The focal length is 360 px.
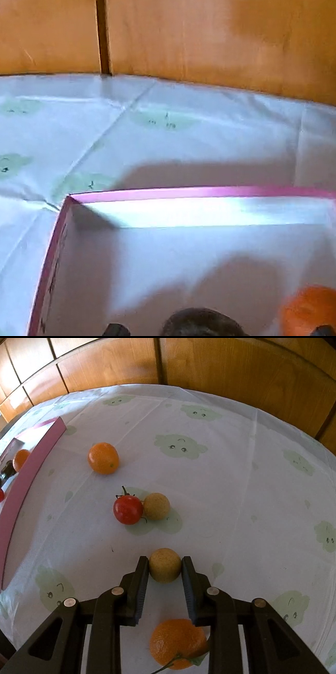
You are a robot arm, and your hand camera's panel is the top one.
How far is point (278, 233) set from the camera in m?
0.231

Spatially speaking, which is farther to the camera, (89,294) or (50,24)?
(50,24)

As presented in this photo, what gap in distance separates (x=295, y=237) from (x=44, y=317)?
0.169 metres

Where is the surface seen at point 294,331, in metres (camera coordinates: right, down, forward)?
(0.061, 0.078, 0.150)

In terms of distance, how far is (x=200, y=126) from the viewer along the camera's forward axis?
34.8 centimetres

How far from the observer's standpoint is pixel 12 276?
21.8cm

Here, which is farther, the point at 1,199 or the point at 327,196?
the point at 1,199

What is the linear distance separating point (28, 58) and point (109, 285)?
43.0 cm

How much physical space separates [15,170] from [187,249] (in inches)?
7.26

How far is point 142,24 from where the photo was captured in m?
0.427

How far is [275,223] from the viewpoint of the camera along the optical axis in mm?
237

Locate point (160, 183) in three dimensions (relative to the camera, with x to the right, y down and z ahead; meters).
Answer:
(-0.005, 0.013, 0.282)

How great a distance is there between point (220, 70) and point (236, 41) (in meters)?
0.045

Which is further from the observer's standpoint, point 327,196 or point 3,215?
point 3,215

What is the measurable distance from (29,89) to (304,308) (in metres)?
0.430

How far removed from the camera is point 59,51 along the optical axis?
485 millimetres

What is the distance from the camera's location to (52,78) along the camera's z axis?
18.57 inches

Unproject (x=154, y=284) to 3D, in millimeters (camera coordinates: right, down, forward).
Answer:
(-9, 69, 205)

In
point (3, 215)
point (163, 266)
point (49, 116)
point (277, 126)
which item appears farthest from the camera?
point (49, 116)

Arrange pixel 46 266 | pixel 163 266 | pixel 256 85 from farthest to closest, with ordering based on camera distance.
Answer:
pixel 256 85
pixel 163 266
pixel 46 266

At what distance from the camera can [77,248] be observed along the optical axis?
229mm

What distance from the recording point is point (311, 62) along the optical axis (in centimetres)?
38.3

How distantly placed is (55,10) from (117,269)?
392 mm
